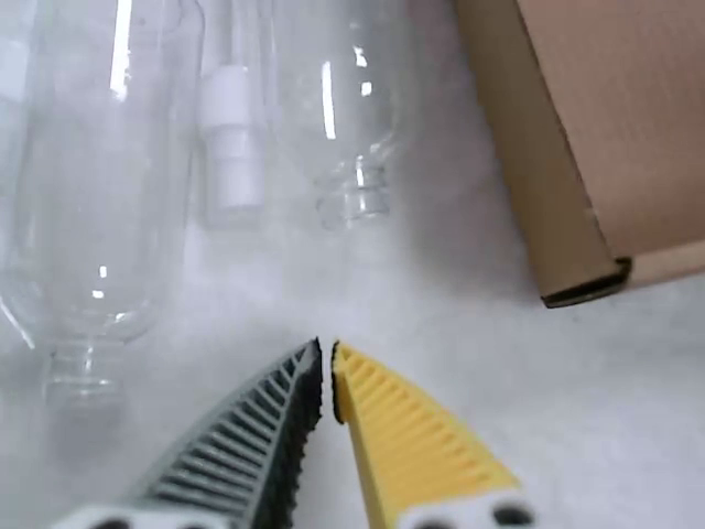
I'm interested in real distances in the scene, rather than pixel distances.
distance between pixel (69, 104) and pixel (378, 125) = 4.2 inches
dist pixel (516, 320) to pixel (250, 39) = 5.0 inches
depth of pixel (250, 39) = 6.8 inches
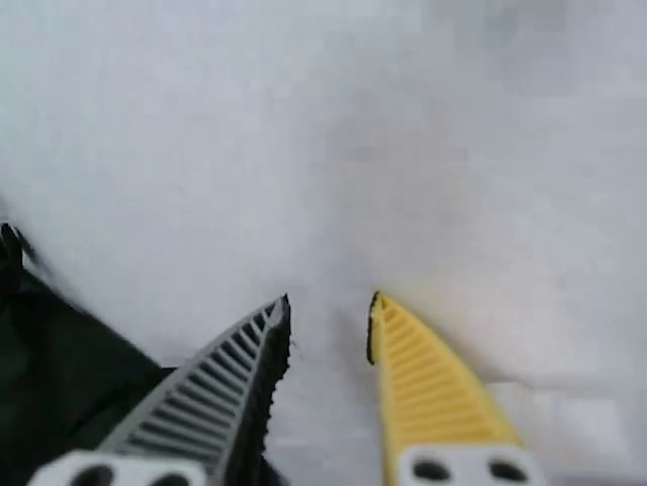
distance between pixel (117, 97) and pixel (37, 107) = 3.3 inches
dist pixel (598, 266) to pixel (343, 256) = 2.7 inches
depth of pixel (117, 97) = 7.1 inches
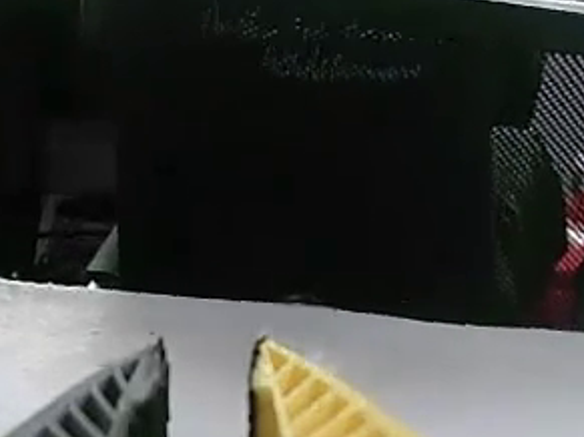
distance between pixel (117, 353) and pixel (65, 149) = 65.7 inches
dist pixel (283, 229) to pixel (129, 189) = 4.6 inches
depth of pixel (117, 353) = 17.7 inches
